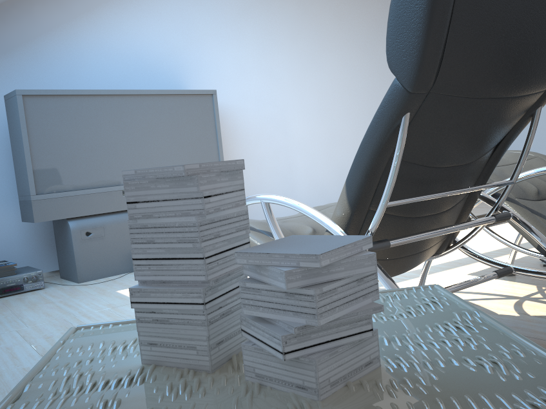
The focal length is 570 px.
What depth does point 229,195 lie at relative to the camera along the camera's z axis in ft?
2.81

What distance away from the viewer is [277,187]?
6.01 meters

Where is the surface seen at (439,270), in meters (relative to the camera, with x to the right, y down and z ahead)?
(1.04, 0.41, 3.54)

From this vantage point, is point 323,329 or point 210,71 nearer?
point 323,329

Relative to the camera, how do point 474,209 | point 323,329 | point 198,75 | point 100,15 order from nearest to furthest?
point 323,329, point 100,15, point 198,75, point 474,209

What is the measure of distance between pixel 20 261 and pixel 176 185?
4296 millimetres

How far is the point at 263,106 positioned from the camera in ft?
19.4

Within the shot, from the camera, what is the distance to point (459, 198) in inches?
78.1

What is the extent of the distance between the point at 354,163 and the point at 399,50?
0.36 metres

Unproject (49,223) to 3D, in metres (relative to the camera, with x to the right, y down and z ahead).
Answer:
(-1.84, 0.16, 4.75)

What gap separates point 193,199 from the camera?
31.3 inches

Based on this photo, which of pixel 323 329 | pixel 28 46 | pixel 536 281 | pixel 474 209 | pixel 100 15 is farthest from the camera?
pixel 474 209

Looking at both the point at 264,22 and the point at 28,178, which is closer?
the point at 28,178

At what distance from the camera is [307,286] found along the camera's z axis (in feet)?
2.21

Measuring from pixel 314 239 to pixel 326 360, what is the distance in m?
0.17

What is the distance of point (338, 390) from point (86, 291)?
3.60 metres

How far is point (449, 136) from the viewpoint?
1677 mm

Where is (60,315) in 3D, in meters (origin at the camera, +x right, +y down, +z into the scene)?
(-1.24, 0.65, 3.37)

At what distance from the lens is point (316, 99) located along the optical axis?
628 cm

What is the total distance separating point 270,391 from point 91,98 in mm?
4110

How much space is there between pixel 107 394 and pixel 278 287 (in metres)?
0.28

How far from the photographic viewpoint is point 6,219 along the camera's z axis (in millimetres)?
4570

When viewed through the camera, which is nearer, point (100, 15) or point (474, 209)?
point (100, 15)
